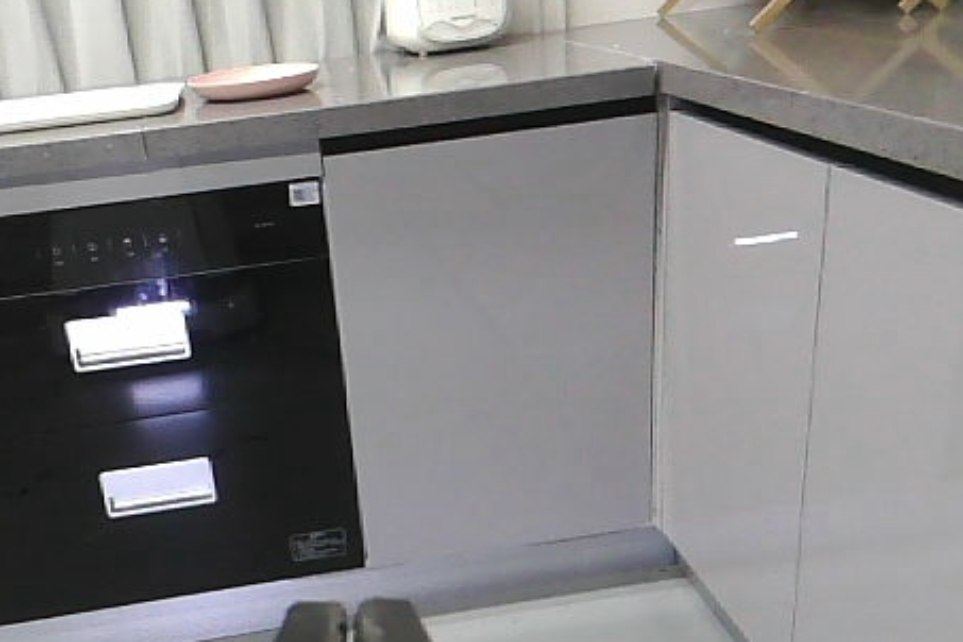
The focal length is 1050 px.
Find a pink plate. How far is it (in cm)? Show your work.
Pixel: (279, 77)
Endpoints: (192, 89), (315, 75)
Size in the image = sqrt((315 - 192)**2 + (89 - 75)**2) = 124 px
Real size ~ 17.7 cm
Depth = focal length * real size / size in the image = 1050 * 17.7 / 124 = 149.9 cm
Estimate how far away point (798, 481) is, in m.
1.183
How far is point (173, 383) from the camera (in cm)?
152.2
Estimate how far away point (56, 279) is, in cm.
143.9
